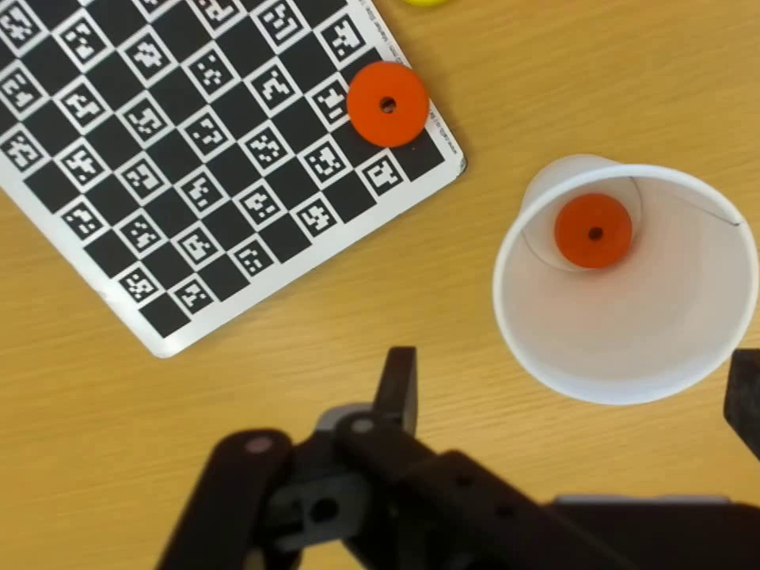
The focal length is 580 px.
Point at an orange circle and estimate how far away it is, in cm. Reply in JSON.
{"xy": [386, 97], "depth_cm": 26.2}
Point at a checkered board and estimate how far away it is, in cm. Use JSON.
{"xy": [154, 125], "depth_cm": 27.3}
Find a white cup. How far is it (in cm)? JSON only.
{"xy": [622, 331], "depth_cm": 24.2}
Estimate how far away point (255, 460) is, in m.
0.102
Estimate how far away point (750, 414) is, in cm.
14.6
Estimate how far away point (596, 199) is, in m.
0.275
